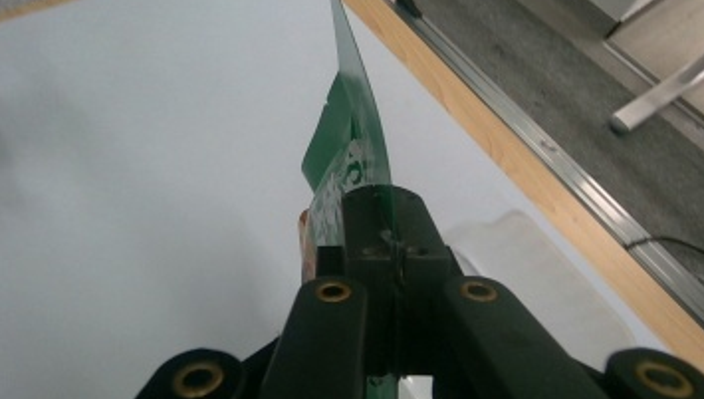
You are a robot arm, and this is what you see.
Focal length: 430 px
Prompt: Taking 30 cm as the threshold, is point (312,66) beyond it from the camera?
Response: Yes

